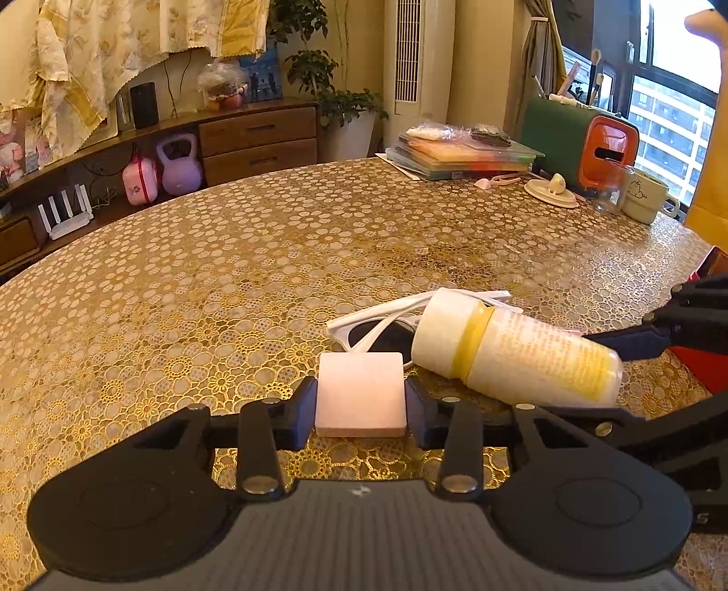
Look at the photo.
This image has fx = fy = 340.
**Question:** From where the camera sits, does the spot at pixel [307, 44] lie nearer than the spot at pixel [396, 430]? Yes or no?
**Answer:** no

**Question:** Distance of the spot at pixel [439, 138] from the lens?
**Answer:** 0.439 meters

**Question:** Which of the spot at pixel [447, 168] and the spot at pixel [382, 125] is at the greater distance from the camera?
**Answer:** the spot at pixel [382, 125]

**Question:** Which has more distance from the camera: the spot at pixel [516, 144] or the spot at pixel [96, 122]?
**Answer:** the spot at pixel [96, 122]

